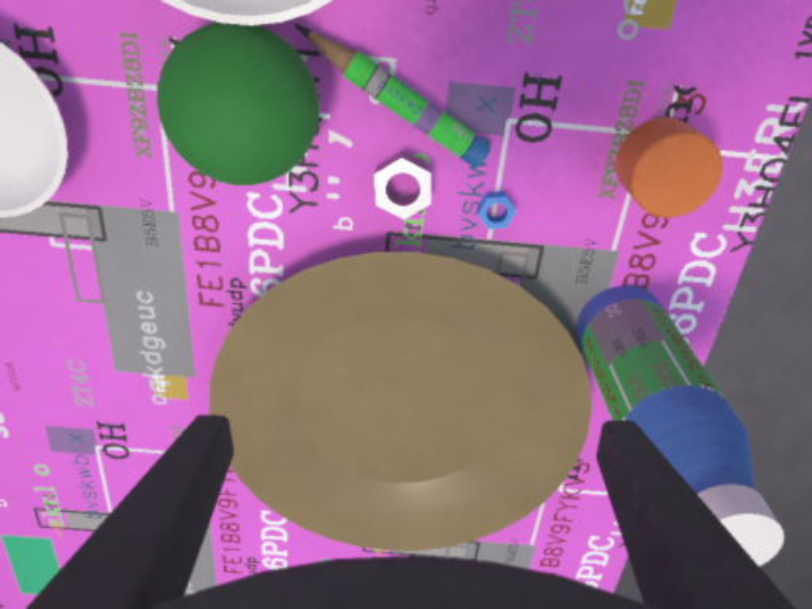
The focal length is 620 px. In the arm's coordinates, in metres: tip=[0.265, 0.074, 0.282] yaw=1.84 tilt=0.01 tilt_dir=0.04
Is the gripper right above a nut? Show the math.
Nut: pixel (397, 200)
Going straight down, the gripper lands at: (418, 150)
Gap right in the image ≈ -0.010 m
Gap up in the image ≈ -0.022 m
Image right, in the arm's axes = (cos(yaw), sin(yaw)) = (cos(1.84), sin(1.84)) = (-0.266, 0.964)
Image up, in the arm's axes = (-sin(yaw), cos(yaw)) = (-0.964, -0.266)
Move = gap right · image right + gap up · image up = -0.010 · (-0.266, 0.964) + (-0.022) · (-0.964, -0.266) = (0.024, -0.004) m
Target = tip + move = (0.265, 0.074) + (0.024, -0.004) = (0.289, 0.070) m
Distance to move = √(0.024² + (-0.004)²) = 0.024 m
Lined up (within 0.02 m)? 0.024 ≥ 0.02, so no
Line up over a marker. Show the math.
Marker: pixel (402, 100)
Going straight down, the gripper lands at: (418, 150)
Gap right in the image ≈ -0.008 m
Gap up in the image ≈ 0.025 m
Image right, in the arm's axes = (cos(yaw), sin(yaw)) = (cos(1.84), sin(1.84)) = (-0.266, 0.964)
Image up, in the arm's axes = (-sin(yaw), cos(yaw)) = (-0.964, -0.266)
Move = gap right · image right + gap up · image up = -0.008 · (-0.266, 0.964) + 0.025 · (-0.964, -0.266) = (-0.022, -0.014) m
Target = tip + move = (0.265, 0.074) + (-0.022, -0.014) = (0.243, 0.060) m
Distance to move = √((-0.022)² + (-0.014)²) = 0.026 m
Already lined up (within 0.02 m)? 0.026 ≥ 0.02, so no
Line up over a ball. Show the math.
Ball: pixel (238, 103)
Going straight down, the gripper lands at: (418, 150)
Gap right in the image ≈ -0.065 m
Gap up in the image ≈ 0.035 m
Image right, in the arm's axes = (cos(yaw), sin(yaw)) = (cos(1.84), sin(1.84)) = (-0.266, 0.964)
Image up, in the arm's axes = (-sin(yaw), cos(yaw)) = (-0.964, -0.266)
Move = gap right · image right + gap up · image up = -0.065 · (-0.266, 0.964) + 0.035 · (-0.964, -0.266) = (-0.016, -0.072) m
Target = tip + move = (0.265, 0.074) + (-0.016, -0.072) = (0.249, 0.002) m
Distance to move = √((-0.016)² + (-0.072)²) = 0.074 m
Already lined up (within 0.02 m)? 0.074 ≥ 0.02, so no
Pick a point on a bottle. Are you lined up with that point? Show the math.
Bottle: pixel (676, 408)
Going straight down, the gripper lands at: (418, 150)
Gap right in the image ≈ 0.101 m
Gap up in the image ≈ -0.074 m
Image right, in the arm's axes = (cos(yaw), sin(yaw)) = (cos(1.84), sin(1.84)) = (-0.266, 0.964)
Image up, in the arm's axes = (-sin(yaw), cos(yaw)) = (-0.964, -0.266)
Move = gap right · image right + gap up · image up = 0.101 · (-0.266, 0.964) + (-0.074) · (-0.964, -0.266) = (0.044, 0.117) m
Target = tip + move = (0.265, 0.074) + (0.044, 0.117) = (0.309, 0.191) m
Distance to move = √(0.044² + 0.117²) = 0.125 m
Lined up (within 0.02 m)? 0.125 ≥ 0.02, so no
